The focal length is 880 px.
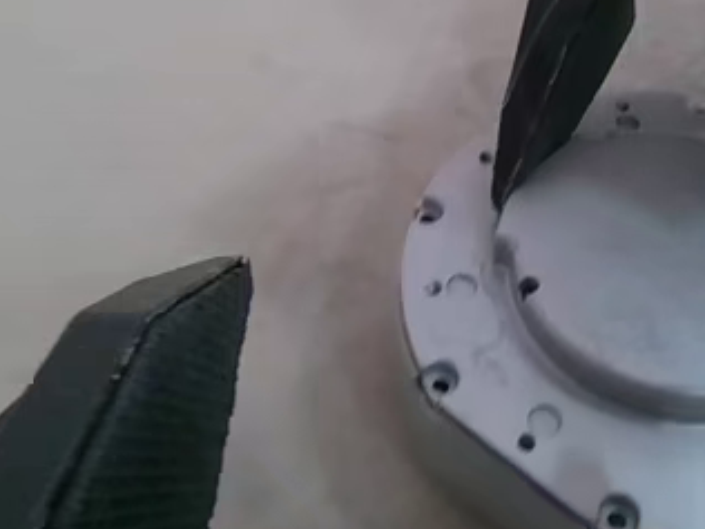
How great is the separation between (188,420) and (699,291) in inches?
3.87

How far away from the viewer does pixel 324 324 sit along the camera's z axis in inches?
7.40

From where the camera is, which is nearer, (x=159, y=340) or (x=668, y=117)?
(x=159, y=340)

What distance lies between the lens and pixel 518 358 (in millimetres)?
146

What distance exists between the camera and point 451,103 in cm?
22.6

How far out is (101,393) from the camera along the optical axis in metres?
0.069

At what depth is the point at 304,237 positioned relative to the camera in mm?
201

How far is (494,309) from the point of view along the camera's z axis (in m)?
0.153

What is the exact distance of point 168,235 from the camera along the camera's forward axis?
0.670 ft

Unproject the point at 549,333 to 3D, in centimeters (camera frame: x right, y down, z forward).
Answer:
(3.3, 1.2, 14.5)

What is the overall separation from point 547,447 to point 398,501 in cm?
3.8

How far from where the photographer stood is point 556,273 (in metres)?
0.151

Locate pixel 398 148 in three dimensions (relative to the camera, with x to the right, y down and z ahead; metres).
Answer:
(0.012, -0.028, 0.217)

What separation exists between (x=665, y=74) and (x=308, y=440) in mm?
139

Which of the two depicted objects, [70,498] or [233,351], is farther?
[233,351]

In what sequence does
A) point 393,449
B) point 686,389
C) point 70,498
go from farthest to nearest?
point 393,449 → point 686,389 → point 70,498

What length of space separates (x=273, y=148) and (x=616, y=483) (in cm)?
12.3

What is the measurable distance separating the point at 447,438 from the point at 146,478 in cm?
8.4

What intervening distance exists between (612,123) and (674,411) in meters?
0.063

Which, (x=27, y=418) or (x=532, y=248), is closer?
(x=27, y=418)

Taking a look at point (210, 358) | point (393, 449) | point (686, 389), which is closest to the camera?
point (210, 358)

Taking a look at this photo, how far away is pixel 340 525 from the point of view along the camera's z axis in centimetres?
16.2

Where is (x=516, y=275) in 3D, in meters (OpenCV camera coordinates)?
(0.029, 0.002, 0.153)
